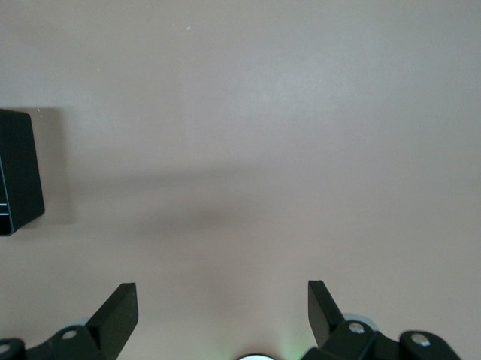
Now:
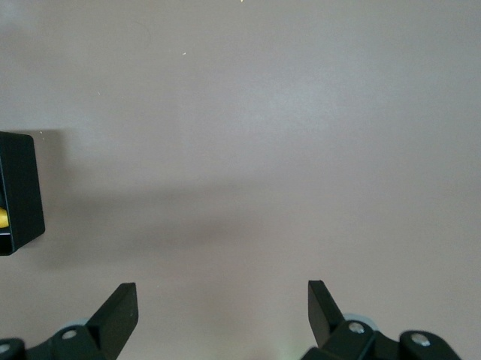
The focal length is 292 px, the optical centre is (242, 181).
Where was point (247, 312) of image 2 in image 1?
[249, 297]
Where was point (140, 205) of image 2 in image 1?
[142, 187]
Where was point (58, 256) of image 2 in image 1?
[58, 238]
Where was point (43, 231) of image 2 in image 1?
[43, 212]
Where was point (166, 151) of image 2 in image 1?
[168, 131]
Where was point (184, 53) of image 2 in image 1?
[188, 28]
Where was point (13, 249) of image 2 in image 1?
[13, 230]
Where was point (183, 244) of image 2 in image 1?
[186, 227]
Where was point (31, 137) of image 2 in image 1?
[28, 115]
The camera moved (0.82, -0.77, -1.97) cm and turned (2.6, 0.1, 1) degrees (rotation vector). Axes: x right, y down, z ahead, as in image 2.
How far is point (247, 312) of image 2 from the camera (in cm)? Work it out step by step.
In image 1: (249, 297)
Lens distortion: small
Without the rotation = (249, 297) rotated by (-2.6, -0.1, -1) degrees = (251, 312)
Shift in x = 251 - 247 = 4 px, too small to triangulate
Depth by eye ~ 67.0 cm
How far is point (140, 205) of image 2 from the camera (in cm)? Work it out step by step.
In image 1: (142, 187)
Lens distortion: small
Without the rotation = (142, 187) rotated by (-2.6, -0.1, -1) degrees = (141, 202)
Shift in y = 202 - 205 = -3 px, too small to triangulate
Depth by eye ~ 63.9 cm
